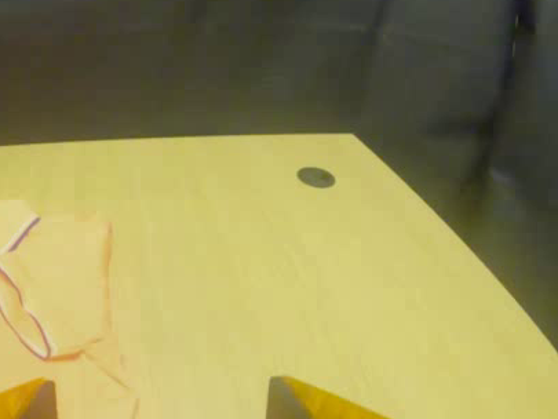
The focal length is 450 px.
camera-to-point at (x=314, y=332) distance - 366 mm.
the point at (x=398, y=104) depth - 702 mm.
the point at (x=194, y=244) depth (from camera) - 435 mm.
true distance the point at (x=194, y=244) to the point at (x=69, y=246) - 124 mm.
farther object (the point at (x=398, y=13) | the point at (x=261, y=248)) - The point at (x=398, y=13).
camera range to the point at (x=207, y=148) - 614 mm.
3D dist the point at (x=398, y=13) to the point at (x=261, y=248) - 485 mm.
depth of the point at (x=69, y=246) - 379 mm.
